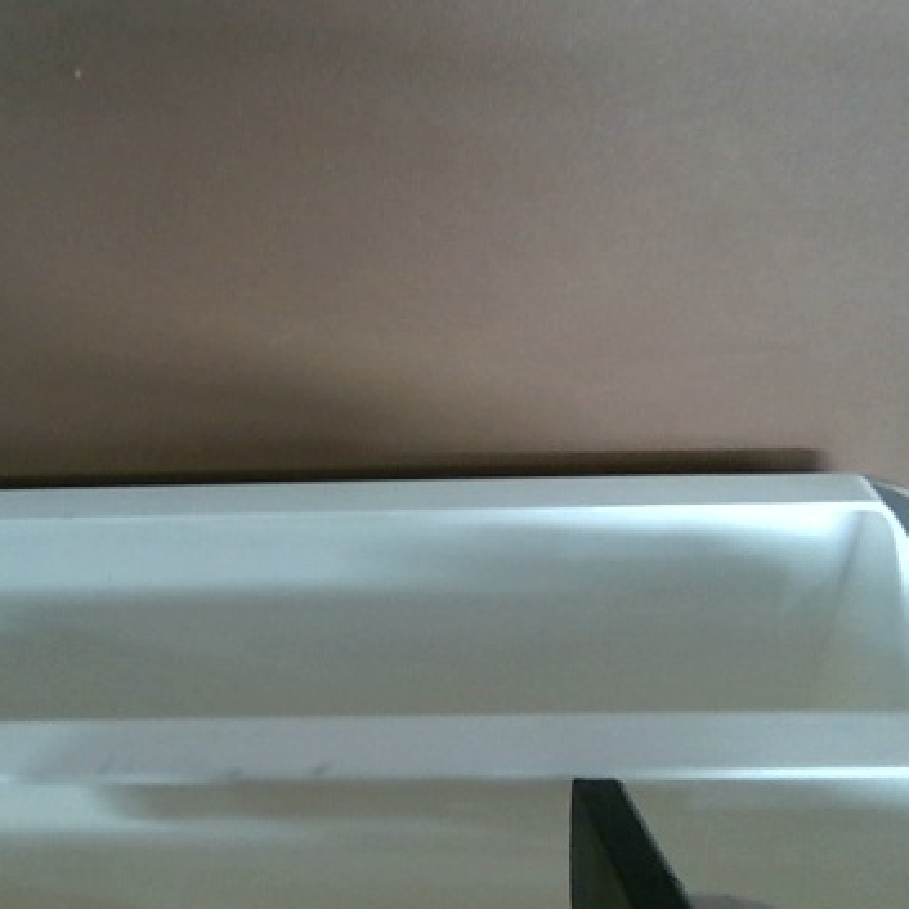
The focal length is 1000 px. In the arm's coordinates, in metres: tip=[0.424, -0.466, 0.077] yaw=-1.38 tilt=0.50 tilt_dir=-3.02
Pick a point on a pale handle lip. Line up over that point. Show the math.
Pale handle lip: at (287, 748)
Spot straight below the gripper: (282, 805)
Offset right in the picture ≈ 0.000 m
Offset up in the picture ≈ 0.012 m
Picture right, in the arm's axes = (cos(yaw), sin(yaw)) = (cos(-1.38), sin(-1.38)) = (0.190, -0.982)
Picture up, in the arm's axes = (-sin(yaw), cos(yaw)) = (0.982, 0.190)
Move = offset right × picture right + offset up × picture up = 0.000 × (0.190, -0.982) + 0.012 × (0.982, 0.190) = (0.012, 0.002) m
New position = tip + move = (0.424, -0.466) + (0.012, 0.002) = (0.436, -0.464) m
Distance to move = √(0.012² + 0.002²) = 0.012 m
Lined up to begin with (within 0.02 m)? 0.012 < 0.02, so yes
